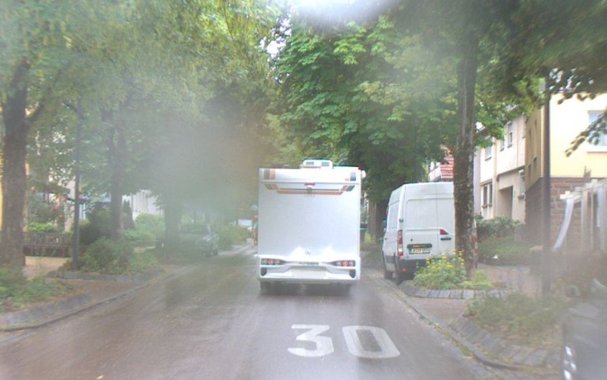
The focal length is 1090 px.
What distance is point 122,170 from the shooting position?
32.2 meters

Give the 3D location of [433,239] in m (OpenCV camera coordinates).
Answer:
(3.22, 1.17, 27.04)

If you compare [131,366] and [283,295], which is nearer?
[131,366]

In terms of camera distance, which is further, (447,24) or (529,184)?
(529,184)

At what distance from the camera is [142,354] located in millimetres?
12801

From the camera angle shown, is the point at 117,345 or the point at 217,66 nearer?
the point at 117,345

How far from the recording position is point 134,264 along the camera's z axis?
28.9 metres

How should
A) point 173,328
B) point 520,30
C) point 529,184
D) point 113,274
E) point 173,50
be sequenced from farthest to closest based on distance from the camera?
point 529,184
point 113,274
point 173,50
point 173,328
point 520,30

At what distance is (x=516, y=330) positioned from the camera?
13.6m

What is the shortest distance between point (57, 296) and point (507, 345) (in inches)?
364

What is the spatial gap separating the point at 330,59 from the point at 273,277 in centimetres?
1565

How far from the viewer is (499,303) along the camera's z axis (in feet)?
51.3

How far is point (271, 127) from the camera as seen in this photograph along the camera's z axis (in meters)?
44.9

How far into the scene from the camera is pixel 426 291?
2301 centimetres

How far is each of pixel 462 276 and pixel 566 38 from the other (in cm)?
1308

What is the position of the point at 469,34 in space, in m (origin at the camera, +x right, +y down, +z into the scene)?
(1.92, -1.71, 12.60)

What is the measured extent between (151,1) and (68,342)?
17.5 feet

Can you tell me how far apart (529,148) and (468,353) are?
31705mm

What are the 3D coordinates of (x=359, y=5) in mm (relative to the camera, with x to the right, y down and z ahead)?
(692, -2168, 13504)

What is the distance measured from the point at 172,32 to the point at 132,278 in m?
9.44

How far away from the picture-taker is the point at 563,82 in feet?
44.2

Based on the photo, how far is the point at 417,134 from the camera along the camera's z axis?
43513 millimetres

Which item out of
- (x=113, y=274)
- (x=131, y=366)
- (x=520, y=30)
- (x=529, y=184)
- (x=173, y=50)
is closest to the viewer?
(x=131, y=366)
